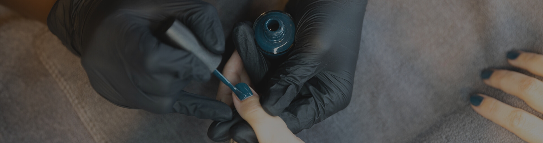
Query: Camera-to-nail polish brush at (x=200, y=52) range in cm? Answer in a sentence.
Result: The camera is separated from the nail polish brush at (x=200, y=52) by 18.0 cm.
Query: So how far away from us is the point at (x=420, y=54) in this picture in cm? Answer in a sentence.
Result: In this image, the depth of the point at (x=420, y=54) is roughly 28.2 cm.
Query: Does the point at (x=475, y=12) lie beyond 50 cm of the camera? Reply YES or NO.
Result: NO.
Query: what is distance of the nail polish bottle at (x=274, y=33) to the camera
Report lengths in cm. Answer in a sentence.
Result: The picture puts the nail polish bottle at (x=274, y=33) at a depth of 20.5 cm.
Query: what is distance of the point at (x=430, y=26) to the camera
Report lengths in cm. Answer in a sentence.
Result: The estimated depth of the point at (x=430, y=26) from the camera is 28.4 cm.
Query: Is the camera more than 53 cm away from the point at (x=54, y=90)? Reply YES or NO.
Result: NO.
